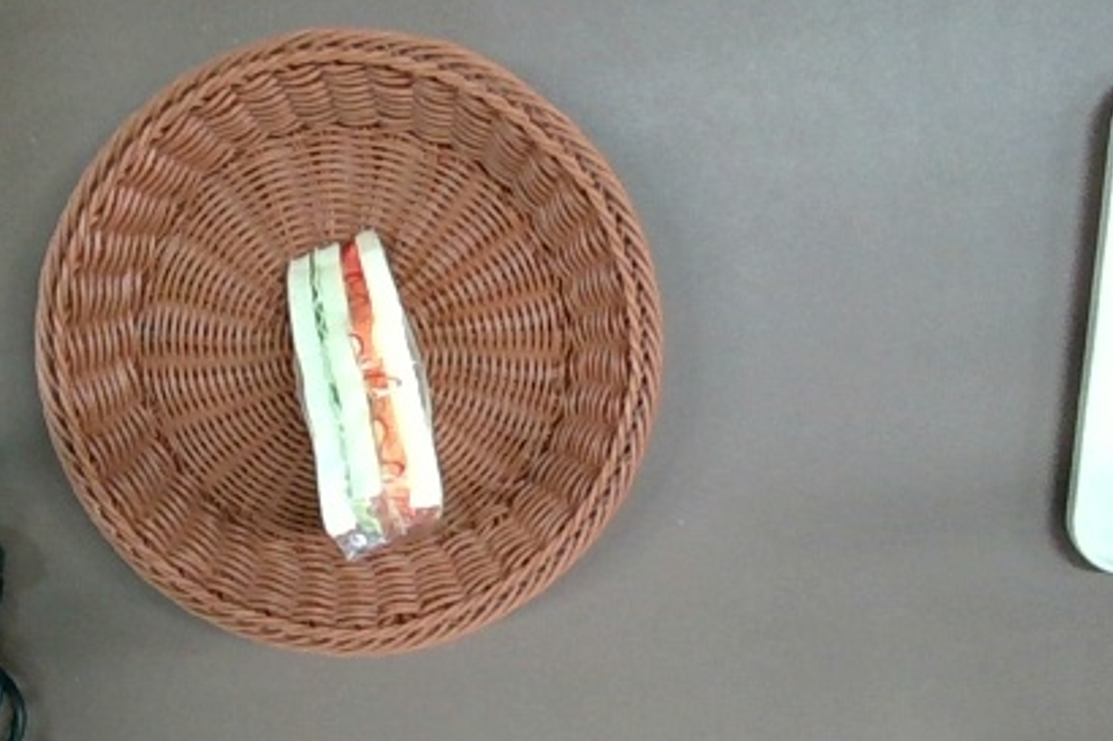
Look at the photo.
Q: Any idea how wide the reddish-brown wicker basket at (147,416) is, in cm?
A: 29.1 cm wide.
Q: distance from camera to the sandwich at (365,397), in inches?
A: It's 17.9 in away.
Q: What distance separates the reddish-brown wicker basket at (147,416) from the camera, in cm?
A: It's about 53.9 cm away.
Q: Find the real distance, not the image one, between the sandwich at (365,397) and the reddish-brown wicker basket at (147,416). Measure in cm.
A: It's about 14.3 cm.
